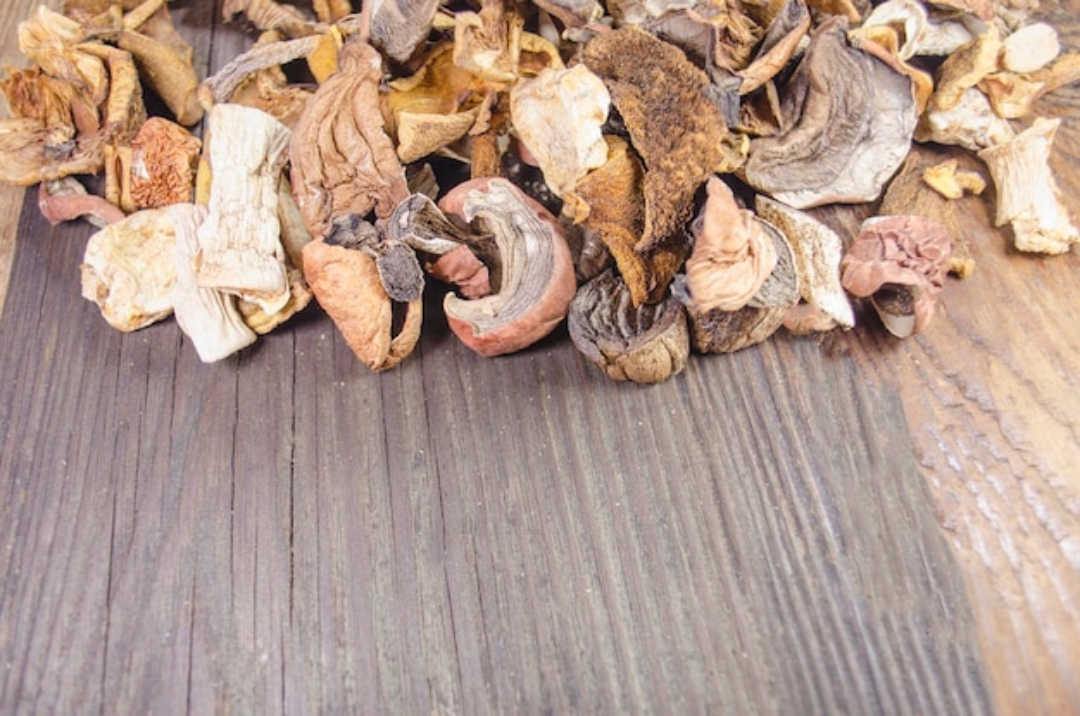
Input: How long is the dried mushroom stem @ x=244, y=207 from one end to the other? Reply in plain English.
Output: Somewhere around 4.4 cm.
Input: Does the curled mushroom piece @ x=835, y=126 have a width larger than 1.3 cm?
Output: yes
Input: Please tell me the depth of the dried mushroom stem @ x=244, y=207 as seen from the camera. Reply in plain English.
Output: The camera is 28.9 cm from the dried mushroom stem @ x=244, y=207.
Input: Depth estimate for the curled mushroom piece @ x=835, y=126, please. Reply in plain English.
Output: It's 29.4 cm away.
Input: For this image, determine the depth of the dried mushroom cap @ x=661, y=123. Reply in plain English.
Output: It's roughly 27.6 cm from the lens.
